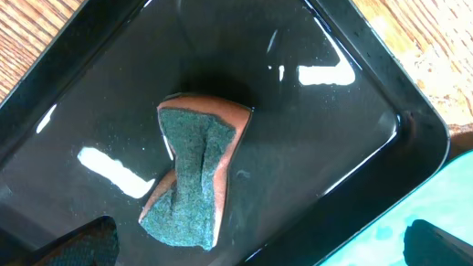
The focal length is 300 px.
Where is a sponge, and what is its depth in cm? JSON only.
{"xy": [203, 121], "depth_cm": 16.0}
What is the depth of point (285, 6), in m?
0.169
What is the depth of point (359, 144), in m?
0.200
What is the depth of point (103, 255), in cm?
8.7
